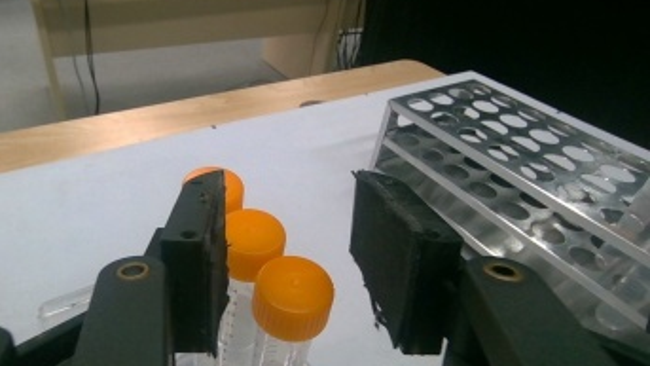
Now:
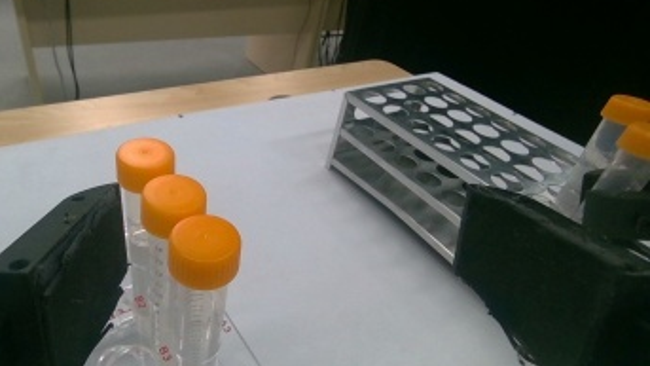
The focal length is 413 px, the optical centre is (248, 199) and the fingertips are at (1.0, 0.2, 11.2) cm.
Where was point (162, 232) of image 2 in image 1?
[240, 274]
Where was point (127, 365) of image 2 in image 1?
out of view
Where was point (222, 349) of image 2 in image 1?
out of view
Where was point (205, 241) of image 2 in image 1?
[295, 288]
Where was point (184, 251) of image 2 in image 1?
[271, 298]
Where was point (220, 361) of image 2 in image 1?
out of view
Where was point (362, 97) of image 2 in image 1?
[407, 104]
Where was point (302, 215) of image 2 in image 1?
[347, 228]
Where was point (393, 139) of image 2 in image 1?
[439, 146]
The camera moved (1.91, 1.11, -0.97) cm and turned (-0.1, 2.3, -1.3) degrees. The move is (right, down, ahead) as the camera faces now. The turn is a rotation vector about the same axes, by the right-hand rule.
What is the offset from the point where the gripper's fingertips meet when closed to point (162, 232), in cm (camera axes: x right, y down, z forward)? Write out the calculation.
In image 1: (240, 274)
Lens distortion: small
Corrected for the turn = (240, 274) rotated by (0.1, -2.3, 1.3) degrees = (222, 273)
Shift in x = 222 − 162 = 60 px
Pixels from centre = 222 − 248 = -26 px
Depth = (focal length × move right − pixels from centre × move ahead) ÷ shift = (413 × 1.91 − (-26) × (-0.97)) ÷ 60 = (788.83 − 25.22) ÷ 60 = 763.61 ÷ 60 = 12.7 cm
Right of the camera = (x − centre x) × depth ÷ focal length = (162 − 248) × 12.7 ÷ 413 = -2.6 cm
Down from the camera = (y − centre y) × depth ÷ focal length = (232 − 199) × 12.7 ÷ 413 = 1.0 cm
From the fingertips = (right, down, depth) − fingertips = (-2.6, 1.0, 12.7) − (1.0, 0.2, 11.2) = (-3.6, 0.8, 1.5) cm
Between the fingers? maybe
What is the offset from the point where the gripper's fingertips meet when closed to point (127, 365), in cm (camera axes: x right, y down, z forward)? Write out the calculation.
In image 1: out of view, so can't triangulate
Depth ≈ 14.0 cm
Right of the camera = (x − centre x) × depth ÷ focal length = (127 − 248) × 14.0 ÷ 413 = -4.1 cm
Down from the camera = (y − centre y) × depth ÷ focal length = (365 − 199) × 14.0 ÷ 413 = 5.6 cm
From the fingertips = (right, down, depth) − fingertips = (-4.1, 5.6, 14.0) − (1.0, 0.2, 11.2) = (-5.1, 5.4, 2.8) cm
Between the fingers? no
